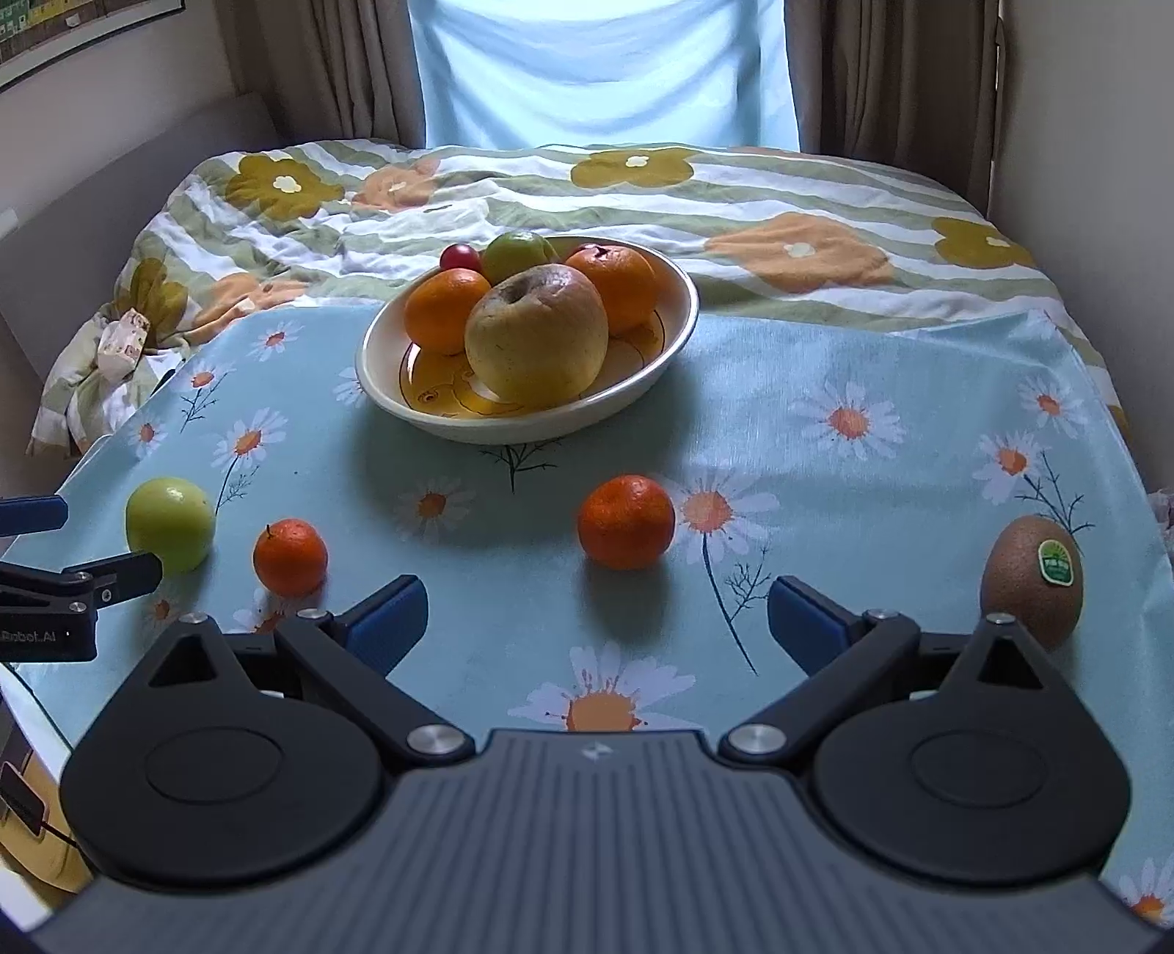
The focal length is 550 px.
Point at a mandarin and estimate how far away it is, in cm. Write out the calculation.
Position in the image: (626, 522)
Opposite edges: (577, 522), (675, 522)
Size in the image = 675 - 577 = 98 px
Physical size ≈ 3.9 cm
Depth = focal length · physical size / size in the image = 550 · 3.9 / 98 = 21.9 cm
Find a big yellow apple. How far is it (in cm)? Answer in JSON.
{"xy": [538, 343], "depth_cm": 24.6}
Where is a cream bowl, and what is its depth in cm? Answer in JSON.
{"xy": [646, 384], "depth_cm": 26.0}
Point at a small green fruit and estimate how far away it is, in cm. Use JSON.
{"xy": [516, 252], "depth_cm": 33.2}
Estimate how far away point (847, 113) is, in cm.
111.7
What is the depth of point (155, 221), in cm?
89.0
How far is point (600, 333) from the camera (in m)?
0.258
